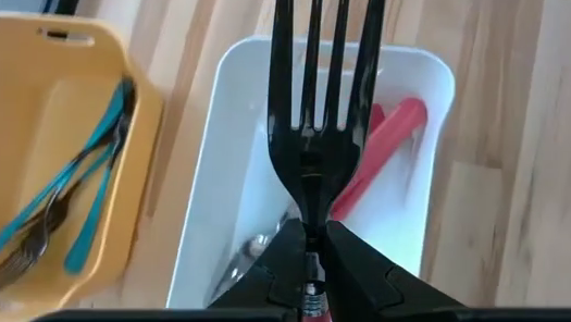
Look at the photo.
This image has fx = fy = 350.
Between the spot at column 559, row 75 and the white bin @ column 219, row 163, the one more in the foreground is the white bin @ column 219, row 163.
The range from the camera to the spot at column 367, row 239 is 25.2cm.
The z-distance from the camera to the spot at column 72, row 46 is 28.4cm.
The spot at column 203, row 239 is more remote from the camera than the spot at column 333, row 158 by 11.2cm.
